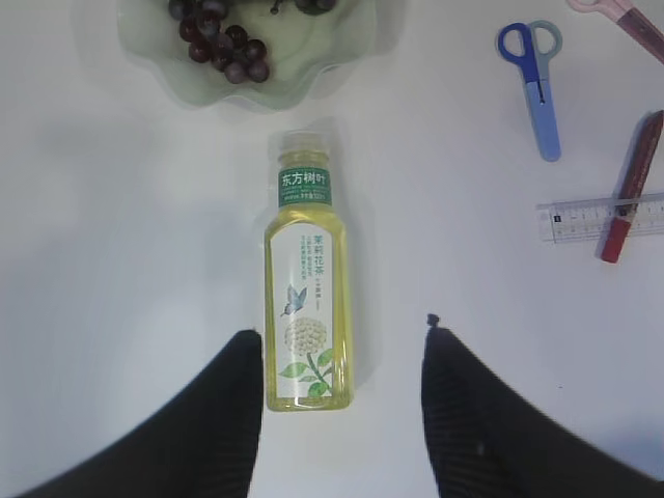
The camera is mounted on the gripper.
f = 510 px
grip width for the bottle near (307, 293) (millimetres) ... 58
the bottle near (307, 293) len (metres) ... 0.204
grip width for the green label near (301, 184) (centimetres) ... 2.6
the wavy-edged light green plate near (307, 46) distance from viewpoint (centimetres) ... 45.1
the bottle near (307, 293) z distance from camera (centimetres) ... 35.5
